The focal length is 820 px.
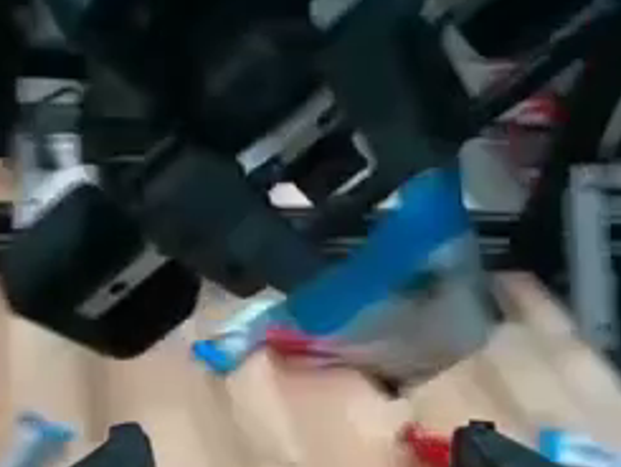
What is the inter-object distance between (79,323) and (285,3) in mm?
110

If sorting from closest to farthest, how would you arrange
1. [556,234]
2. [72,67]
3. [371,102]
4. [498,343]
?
[371,102], [498,343], [556,234], [72,67]

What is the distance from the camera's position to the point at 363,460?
20.28 inches

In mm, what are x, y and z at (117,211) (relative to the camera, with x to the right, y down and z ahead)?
(-56, -6, 234)

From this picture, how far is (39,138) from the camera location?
737 mm

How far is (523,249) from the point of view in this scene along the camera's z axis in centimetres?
76.6

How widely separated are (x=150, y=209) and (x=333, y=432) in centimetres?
35.0

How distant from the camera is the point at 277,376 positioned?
56.7cm

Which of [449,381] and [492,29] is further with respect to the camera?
[449,381]

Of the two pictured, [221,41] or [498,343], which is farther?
[498,343]

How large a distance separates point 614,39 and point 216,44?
50.8 cm

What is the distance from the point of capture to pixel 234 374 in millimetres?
561

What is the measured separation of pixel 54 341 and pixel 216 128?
1.222ft

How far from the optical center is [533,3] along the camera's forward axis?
245 millimetres

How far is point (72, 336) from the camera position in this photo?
0.25m

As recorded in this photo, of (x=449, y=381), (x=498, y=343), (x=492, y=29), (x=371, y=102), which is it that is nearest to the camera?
(x=371, y=102)

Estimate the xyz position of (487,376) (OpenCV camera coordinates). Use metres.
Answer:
(0.130, 0.107, 0.615)

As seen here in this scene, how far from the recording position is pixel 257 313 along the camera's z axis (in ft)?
2.02

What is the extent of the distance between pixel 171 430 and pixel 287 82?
0.33 m

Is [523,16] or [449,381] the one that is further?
[449,381]

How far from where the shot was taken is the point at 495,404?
59.0 centimetres

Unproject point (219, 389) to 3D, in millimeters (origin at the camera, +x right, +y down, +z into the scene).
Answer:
(-62, 105, 544)

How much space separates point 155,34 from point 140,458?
5.55 inches
